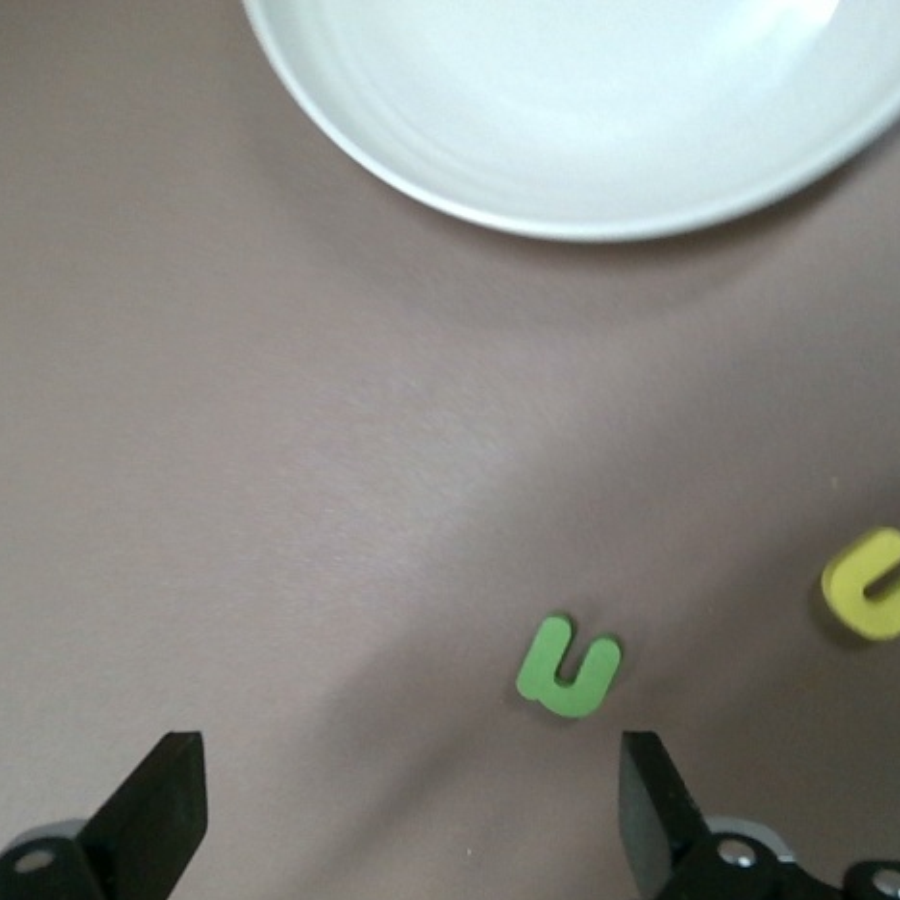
Question: how much do we shift the wrist sideways to center the fingers on the white plate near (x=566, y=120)
Measure in cm. Roughly is fine. Just the number. Count right as positive.
Answer: 4

Question: How much further along its pointing direction must the tool tip go to reach the level of the white plate? Measure in cm. Roughly is fine. Just the number.
Answer: 5

Question: Gripper-frame vertical error to the white plate? Measure in cm. Roughly is fine. Just the number. Count down as positive.
Answer: -15

